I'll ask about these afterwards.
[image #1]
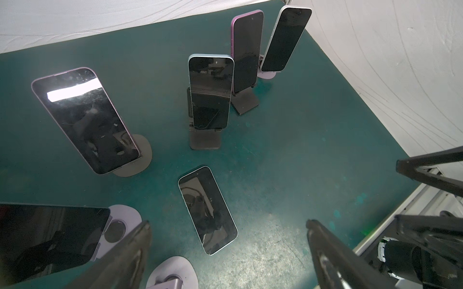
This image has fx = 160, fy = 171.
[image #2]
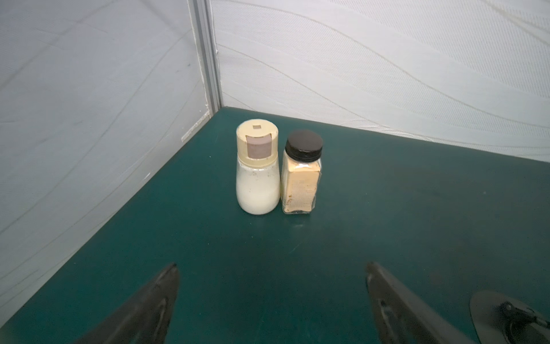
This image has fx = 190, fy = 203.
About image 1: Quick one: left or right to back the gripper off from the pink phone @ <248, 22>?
Left.

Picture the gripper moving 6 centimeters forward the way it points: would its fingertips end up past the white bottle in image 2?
Nope.

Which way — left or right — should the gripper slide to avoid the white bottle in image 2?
Right.

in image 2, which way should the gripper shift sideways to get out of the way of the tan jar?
Left.

